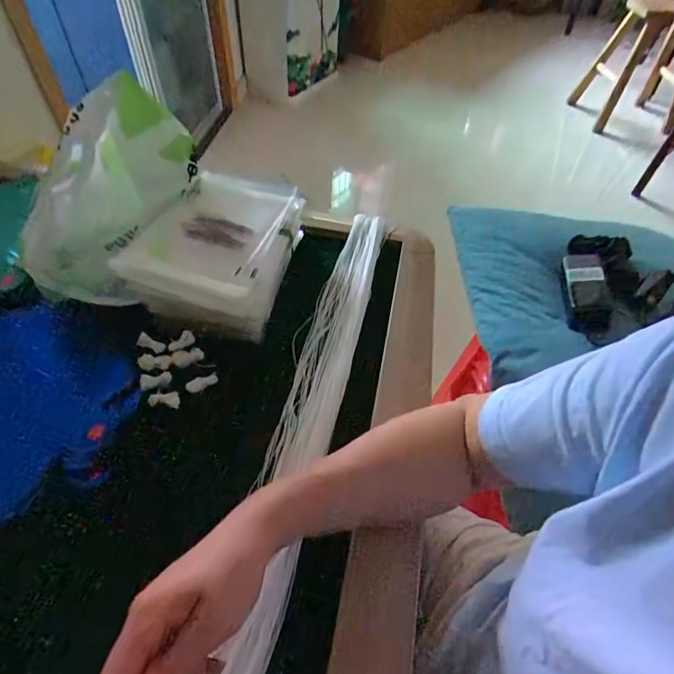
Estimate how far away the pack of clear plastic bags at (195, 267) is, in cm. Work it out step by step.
Endpoints: (111, 258), (273, 304)
Real span: about 20.0 cm
Span in pixels = sqrt((273 - 111)^2 + (304 - 258)^2) = 168 px
Focal length: about 460 px
Distance from the camera = focal length * real span / span in pixels = 460 * 20.0 / 168 = 54.8 cm
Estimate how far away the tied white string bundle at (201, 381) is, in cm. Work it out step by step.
Endpoints: (186, 390), (216, 374)
Real span: about 3.5 cm
Span in pixels = sqrt((216 - 186)^2 + (390 - 374)^2) = 34 px
Distance from the camera = focal length * real span / span in pixels = 460 * 3.5 / 34 = 47.4 cm
